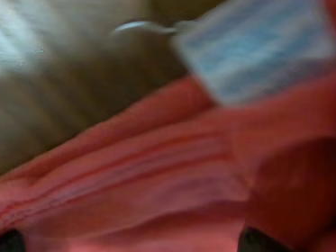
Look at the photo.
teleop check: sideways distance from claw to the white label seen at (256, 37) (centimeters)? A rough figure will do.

Right: 3 cm.

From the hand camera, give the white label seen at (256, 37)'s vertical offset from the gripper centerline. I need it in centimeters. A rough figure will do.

Up: 6 cm.

